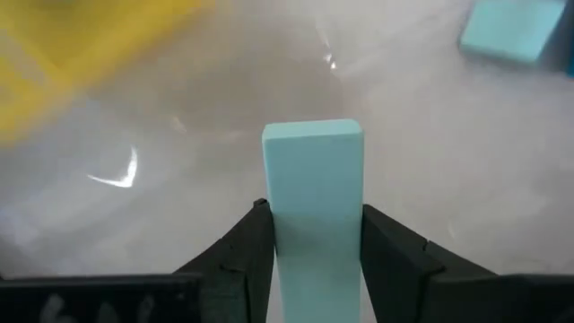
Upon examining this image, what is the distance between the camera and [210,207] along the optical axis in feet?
0.69

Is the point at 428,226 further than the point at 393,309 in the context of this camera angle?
Yes

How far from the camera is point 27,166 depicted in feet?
0.56

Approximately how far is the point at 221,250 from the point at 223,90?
135 millimetres

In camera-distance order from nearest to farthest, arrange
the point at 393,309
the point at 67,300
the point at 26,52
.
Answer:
the point at 67,300, the point at 393,309, the point at 26,52

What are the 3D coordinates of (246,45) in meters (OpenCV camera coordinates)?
(-0.026, -0.073, 0.177)

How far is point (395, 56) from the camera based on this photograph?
0.663 feet

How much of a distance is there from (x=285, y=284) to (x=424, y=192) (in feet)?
0.62

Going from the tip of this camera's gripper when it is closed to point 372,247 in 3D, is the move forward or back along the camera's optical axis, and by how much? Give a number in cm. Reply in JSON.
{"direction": "back", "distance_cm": 2.3}

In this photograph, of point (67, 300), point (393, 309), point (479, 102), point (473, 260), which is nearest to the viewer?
point (67, 300)

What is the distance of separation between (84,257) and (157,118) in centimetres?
11.3

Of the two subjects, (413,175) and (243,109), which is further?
(413,175)

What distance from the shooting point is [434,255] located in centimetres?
6.7

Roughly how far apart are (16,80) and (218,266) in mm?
176

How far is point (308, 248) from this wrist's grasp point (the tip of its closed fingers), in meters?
0.02

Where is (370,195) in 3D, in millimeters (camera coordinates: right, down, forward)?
(67, 25, 238)

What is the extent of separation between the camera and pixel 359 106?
0.684ft

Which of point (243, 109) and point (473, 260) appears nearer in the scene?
point (243, 109)

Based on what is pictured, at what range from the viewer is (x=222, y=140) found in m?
0.19

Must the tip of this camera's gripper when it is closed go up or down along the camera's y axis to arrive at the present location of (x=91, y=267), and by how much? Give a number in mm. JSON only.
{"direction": "down", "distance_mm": 54}

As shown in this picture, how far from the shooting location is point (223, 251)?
0.07 metres

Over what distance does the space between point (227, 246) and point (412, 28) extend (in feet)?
0.65

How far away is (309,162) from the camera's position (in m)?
0.09

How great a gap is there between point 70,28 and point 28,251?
0.15 meters

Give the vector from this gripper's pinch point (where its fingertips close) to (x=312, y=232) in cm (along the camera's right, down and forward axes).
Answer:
(-0.3, 0.3, -1.5)

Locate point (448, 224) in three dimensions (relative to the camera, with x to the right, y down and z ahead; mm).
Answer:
(150, 57, 271)

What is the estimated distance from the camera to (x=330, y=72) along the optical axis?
195 mm
